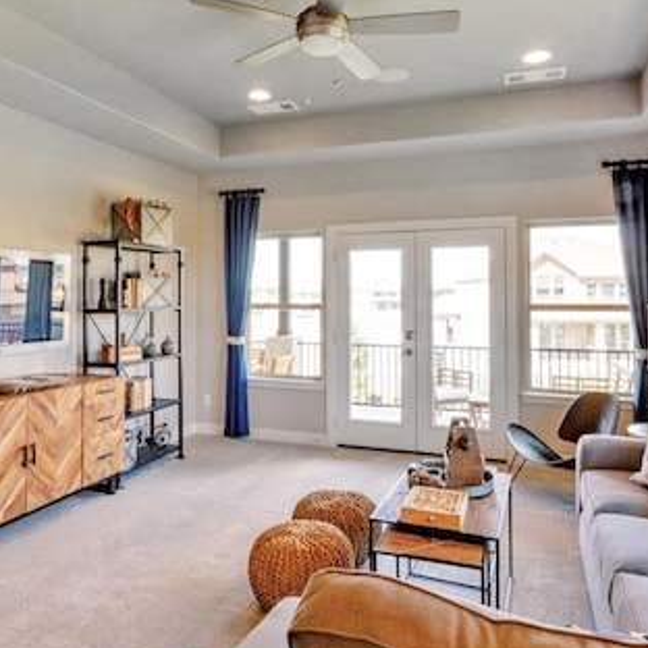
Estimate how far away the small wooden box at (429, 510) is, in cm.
250.2
